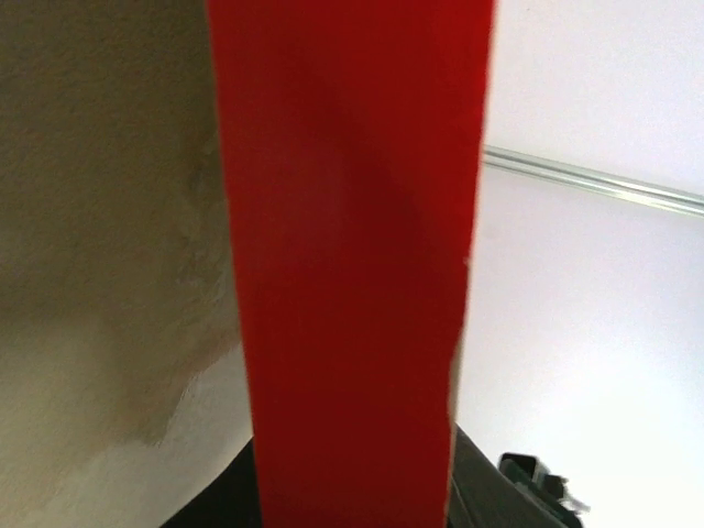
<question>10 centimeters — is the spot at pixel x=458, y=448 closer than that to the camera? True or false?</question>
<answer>True</answer>
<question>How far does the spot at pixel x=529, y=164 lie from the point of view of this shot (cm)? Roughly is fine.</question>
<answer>83 centimeters</answer>
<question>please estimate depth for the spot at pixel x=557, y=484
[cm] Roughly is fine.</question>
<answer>39 centimeters</answer>
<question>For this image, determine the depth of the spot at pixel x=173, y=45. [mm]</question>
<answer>107 millimeters</answer>
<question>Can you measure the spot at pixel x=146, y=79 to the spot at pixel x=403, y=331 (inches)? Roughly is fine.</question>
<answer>4 inches</answer>
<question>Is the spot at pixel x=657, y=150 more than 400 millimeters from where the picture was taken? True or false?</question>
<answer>True</answer>
